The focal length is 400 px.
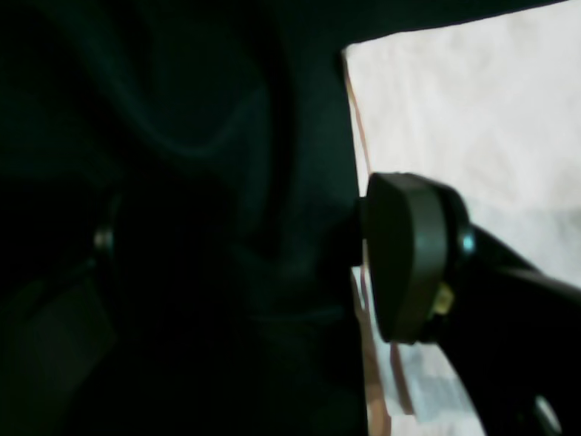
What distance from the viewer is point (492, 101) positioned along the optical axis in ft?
0.554

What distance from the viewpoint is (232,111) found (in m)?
0.183

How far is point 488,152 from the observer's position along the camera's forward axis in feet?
0.566

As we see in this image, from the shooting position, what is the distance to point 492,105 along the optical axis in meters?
0.169

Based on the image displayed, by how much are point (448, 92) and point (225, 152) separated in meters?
0.100

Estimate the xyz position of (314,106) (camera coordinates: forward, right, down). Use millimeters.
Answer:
(183, 11, -51)

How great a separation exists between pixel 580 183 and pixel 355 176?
0.090 meters

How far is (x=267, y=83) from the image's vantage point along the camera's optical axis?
0.602 feet

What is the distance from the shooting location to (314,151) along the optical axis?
0.186 metres

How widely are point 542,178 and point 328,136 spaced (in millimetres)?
91

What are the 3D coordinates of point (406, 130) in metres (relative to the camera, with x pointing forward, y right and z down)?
(0.180, 0.051, -0.039)

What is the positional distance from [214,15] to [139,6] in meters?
0.032

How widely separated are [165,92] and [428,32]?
11.7 centimetres

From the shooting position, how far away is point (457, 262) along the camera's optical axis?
74mm

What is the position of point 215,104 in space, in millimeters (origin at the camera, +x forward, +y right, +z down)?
(182, -34, -52)

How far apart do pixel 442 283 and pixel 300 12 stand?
0.149 meters

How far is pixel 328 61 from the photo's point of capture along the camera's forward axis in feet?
0.595

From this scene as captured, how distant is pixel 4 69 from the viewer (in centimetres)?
17.3
